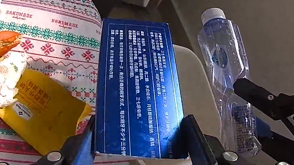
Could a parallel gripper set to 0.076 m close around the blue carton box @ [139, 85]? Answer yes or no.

Yes.

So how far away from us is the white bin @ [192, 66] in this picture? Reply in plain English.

Somewhere near 0.418 m.

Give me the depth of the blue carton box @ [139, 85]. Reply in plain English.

The depth is 0.120 m.

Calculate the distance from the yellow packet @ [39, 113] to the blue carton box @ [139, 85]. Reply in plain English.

They're about 0.124 m apart.

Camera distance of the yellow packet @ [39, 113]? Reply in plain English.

The depth is 0.174 m.

